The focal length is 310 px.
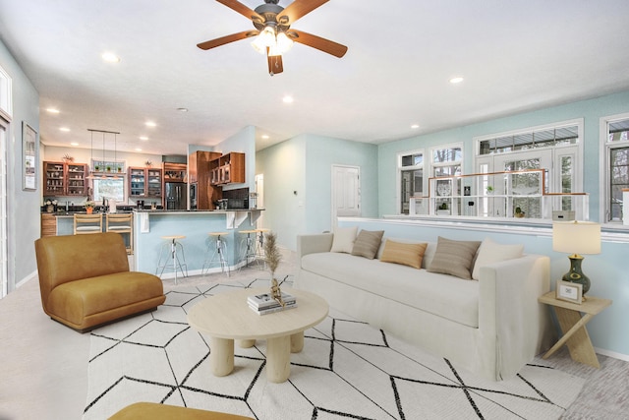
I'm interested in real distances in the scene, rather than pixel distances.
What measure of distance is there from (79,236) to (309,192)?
4.55 metres

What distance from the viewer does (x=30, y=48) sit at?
325cm

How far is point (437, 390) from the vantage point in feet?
6.09

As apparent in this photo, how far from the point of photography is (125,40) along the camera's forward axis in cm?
303

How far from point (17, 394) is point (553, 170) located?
719cm

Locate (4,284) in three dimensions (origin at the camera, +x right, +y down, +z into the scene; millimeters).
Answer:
(-3583, 863, 3533)

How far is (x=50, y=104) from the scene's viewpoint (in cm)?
507

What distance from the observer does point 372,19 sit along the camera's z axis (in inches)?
107

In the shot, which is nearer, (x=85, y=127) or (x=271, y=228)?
(x=85, y=127)

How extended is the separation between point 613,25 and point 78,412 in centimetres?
504

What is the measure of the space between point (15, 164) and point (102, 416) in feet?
11.9

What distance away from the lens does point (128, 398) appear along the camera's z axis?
1763 millimetres

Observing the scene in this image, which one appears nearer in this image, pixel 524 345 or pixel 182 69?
pixel 524 345

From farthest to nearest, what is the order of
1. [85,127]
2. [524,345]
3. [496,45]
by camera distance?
1. [85,127]
2. [496,45]
3. [524,345]

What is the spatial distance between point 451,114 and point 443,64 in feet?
7.48

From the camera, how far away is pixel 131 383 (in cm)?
192

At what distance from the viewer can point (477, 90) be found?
4.44 m

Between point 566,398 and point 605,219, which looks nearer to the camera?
point 566,398

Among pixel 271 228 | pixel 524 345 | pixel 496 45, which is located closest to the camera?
pixel 524 345

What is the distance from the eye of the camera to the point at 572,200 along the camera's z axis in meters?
5.14

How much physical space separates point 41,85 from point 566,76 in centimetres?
702

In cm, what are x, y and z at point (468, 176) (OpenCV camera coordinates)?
(297, -65, 591)

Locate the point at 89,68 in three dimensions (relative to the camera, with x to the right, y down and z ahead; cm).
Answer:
(-269, -170, 366)
